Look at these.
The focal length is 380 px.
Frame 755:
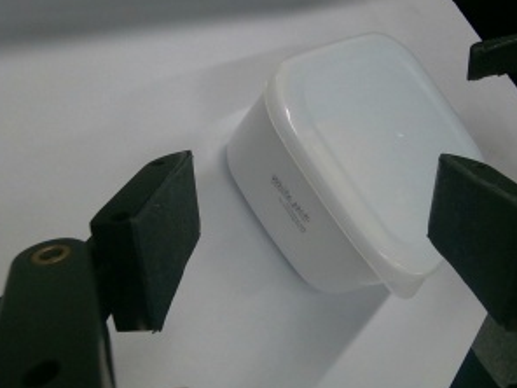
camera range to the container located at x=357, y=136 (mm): 164
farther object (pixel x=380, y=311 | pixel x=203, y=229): pixel x=380, y=311
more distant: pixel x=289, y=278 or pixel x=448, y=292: pixel x=448, y=292
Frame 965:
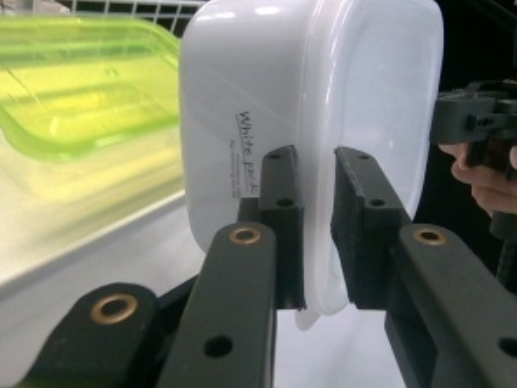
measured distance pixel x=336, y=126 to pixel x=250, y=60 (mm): 38
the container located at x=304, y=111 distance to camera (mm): 109
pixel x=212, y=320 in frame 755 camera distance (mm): 169
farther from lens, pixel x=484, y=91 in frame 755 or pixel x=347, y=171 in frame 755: pixel x=484, y=91 in frame 755
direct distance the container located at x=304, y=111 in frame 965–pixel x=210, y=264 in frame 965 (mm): 60
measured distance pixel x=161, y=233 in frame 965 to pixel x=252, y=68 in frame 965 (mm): 319
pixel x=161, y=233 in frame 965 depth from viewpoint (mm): 417
